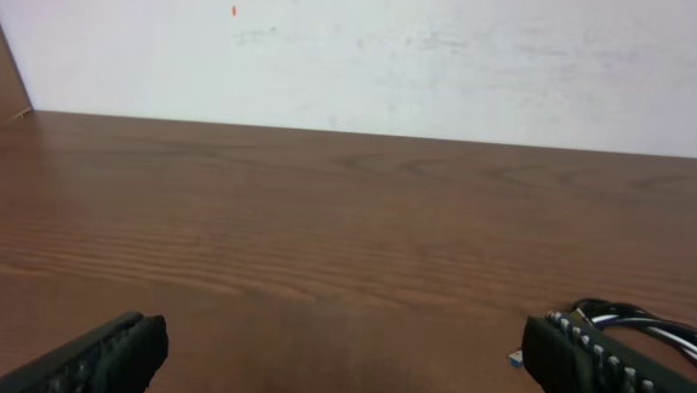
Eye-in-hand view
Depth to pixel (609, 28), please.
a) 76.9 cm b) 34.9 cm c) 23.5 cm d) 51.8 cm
d
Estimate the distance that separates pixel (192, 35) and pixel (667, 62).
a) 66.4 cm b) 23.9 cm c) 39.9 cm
a
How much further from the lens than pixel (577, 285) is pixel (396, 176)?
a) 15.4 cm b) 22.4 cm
a
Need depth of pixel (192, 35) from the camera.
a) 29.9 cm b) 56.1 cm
b
